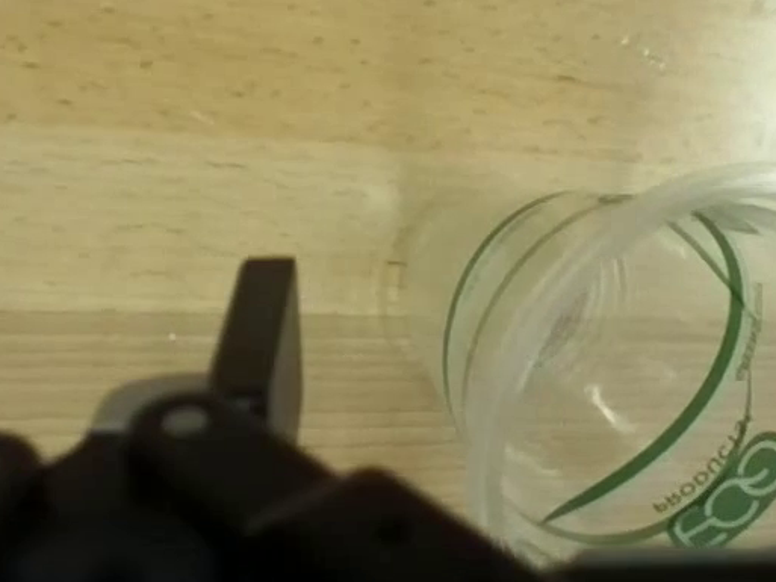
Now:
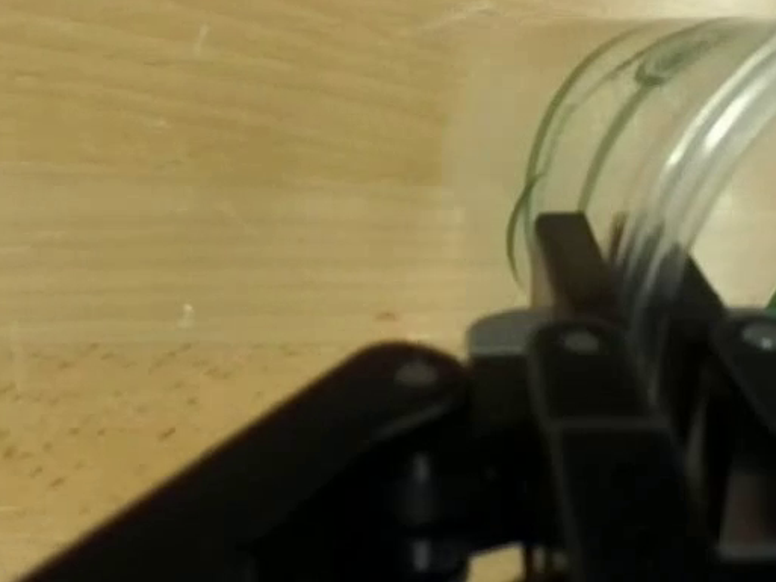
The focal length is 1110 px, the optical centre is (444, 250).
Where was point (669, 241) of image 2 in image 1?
moved
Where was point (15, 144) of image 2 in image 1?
out of view
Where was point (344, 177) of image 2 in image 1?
out of view
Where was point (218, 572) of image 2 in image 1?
on the gripper
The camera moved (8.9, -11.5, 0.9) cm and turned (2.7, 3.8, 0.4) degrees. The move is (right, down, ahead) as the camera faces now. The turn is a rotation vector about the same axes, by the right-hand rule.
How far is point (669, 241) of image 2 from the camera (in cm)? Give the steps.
Same point in image 1: it moved, so can't triangulate
Estimated depth ≈ 15.3 cm
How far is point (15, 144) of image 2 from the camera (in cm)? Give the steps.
Same point in image 1: out of view, so can't triangulate
Estimated depth ≈ 24.6 cm
